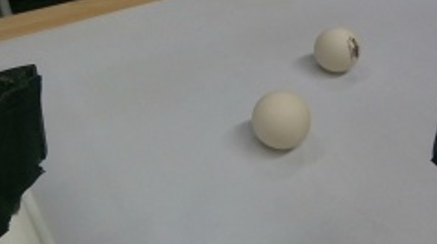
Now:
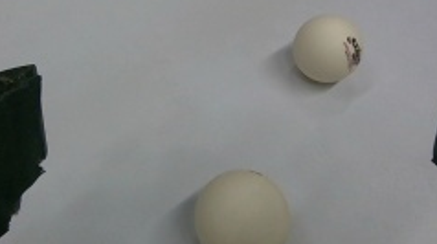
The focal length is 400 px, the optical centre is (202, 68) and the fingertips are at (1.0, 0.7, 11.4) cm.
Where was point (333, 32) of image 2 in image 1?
[339, 34]
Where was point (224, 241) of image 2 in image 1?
[271, 126]
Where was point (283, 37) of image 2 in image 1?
[306, 48]
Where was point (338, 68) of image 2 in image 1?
[343, 58]
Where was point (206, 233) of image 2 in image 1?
[260, 124]
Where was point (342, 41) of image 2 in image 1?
[345, 39]
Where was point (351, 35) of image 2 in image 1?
[352, 36]
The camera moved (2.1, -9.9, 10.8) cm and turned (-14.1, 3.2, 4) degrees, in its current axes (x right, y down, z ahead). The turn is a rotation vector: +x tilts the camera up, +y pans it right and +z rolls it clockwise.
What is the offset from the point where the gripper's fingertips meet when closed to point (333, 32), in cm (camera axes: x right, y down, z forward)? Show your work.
In image 1: (339, 34)
Lens distortion: small
Without the rotation = (339, 34) rotated by (14.1, -3.2, -4) degrees = (315, -77)
Shift in y = -77 - 32 = -109 px
Pixels from centre = -77 - 68 = -145 px
Depth = (focal length · move down - pixels from centre · move ahead) / shift = (400 · (-9.9) - (-145) · 10.8) / (-109) = (-3960 - (-1566)) / (-109) = -2394 / (-109) = 22.0 cm
Right of the camera = (x - centre x) · depth / focal length = (333 - 202) · 22.0 / 400 = 7.2 cm
Down from the camera = (y - centre y) · depth / focal length = (32 - 68) · 22.0 / 400 = -2.0 cm
Offset = (right, down, depth) - fingertips = (7.2, -2.0, 22.0) - (1.0, 0.7, 11.4) = (6.2, -2.7, 10.6) cm
Between the fingers? no
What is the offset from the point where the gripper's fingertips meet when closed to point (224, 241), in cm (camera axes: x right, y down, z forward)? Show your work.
In image 1: (271, 126)
Lens distortion: small
Without the rotation = (271, 126) rotated by (14.1, -3.2, -4) degrees = (248, 23)
Shift in y = 23 - 241 = -218 px
Pixels from centre = 23 - 68 = -45 px
Depth = (focal length · move down - pixels from centre · move ahead) / shift = (400 · (-9.9) - (-45) · 10.8) / (-218) = (-3960 - (-486)) / (-218) = -3474 / (-218) = 15.9 cm
Right of the camera = (x - centre x) · depth / focal length = (224 - 202) · 15.9 / 400 = 0.9 cm
Down from the camera = (y - centre y) · depth / focal length = (241 - 68) · 15.9 / 400 = 6.9 cm
Offset = (right, down, depth) - fingertips = (0.9, 6.9, 15.9) - (1.0, 0.7, 11.4) = (-0.1, 6.2, 4.5) cm
Between the fingers? no
